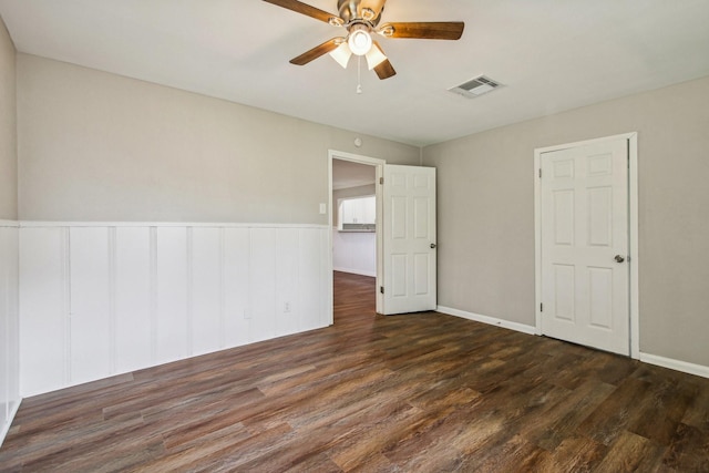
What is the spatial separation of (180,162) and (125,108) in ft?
1.83

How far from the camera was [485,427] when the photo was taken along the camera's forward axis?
6.33 ft

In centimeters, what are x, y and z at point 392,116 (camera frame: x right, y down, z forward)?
(42, -133, 365)

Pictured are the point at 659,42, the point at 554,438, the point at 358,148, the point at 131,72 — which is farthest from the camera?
the point at 358,148

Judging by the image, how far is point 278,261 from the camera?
11.6 feet

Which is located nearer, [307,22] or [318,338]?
[307,22]

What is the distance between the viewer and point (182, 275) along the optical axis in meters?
2.92

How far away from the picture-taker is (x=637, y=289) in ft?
9.73

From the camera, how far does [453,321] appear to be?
4152 mm

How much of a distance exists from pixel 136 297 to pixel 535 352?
11.7ft

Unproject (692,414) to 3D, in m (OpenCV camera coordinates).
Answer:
(2.13, 1.12, 2.06)

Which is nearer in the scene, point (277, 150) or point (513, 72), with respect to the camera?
point (513, 72)

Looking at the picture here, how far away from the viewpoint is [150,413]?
2.06 meters

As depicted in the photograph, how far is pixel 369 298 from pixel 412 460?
12.6ft

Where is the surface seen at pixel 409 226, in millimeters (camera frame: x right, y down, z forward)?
(752, -137, 4500)

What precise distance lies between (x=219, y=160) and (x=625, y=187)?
12.5ft

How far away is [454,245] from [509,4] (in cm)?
305

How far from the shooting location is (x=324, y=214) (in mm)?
3928

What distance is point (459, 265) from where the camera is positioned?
444 centimetres

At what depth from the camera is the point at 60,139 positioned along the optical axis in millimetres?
2439

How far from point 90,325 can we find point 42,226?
2.60ft

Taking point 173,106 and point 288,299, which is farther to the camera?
point 288,299

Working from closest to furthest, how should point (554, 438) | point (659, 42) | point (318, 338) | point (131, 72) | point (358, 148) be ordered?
point (554, 438), point (659, 42), point (131, 72), point (318, 338), point (358, 148)
